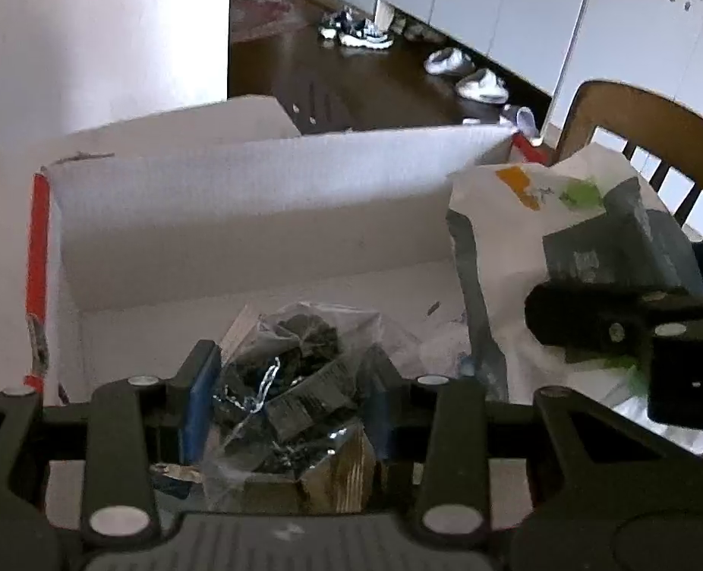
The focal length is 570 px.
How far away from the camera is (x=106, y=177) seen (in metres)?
0.260

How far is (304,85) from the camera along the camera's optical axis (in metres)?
2.098

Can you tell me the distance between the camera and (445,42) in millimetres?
2376

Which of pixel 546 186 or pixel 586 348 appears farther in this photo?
pixel 546 186

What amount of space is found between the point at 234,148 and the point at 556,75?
1912 mm

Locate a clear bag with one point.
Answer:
[292, 381]

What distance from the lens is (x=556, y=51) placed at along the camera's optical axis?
5.972 ft

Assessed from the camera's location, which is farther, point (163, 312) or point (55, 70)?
point (55, 70)

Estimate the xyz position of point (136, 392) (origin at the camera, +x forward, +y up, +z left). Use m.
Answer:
(0.099, -0.021, 0.039)

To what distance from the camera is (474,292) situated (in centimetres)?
15.6

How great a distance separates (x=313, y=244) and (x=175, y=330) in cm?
9.9

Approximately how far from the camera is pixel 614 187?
14.9 centimetres

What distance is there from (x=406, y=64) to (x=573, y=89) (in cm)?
79.7

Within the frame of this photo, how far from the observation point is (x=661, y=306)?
0.114 meters

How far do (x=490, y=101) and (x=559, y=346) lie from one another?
218.0 cm

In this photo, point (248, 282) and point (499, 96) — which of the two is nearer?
point (248, 282)

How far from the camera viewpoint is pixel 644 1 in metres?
1.465

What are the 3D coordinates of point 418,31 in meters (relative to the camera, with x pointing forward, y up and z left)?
(2.421, 1.156, -0.332)
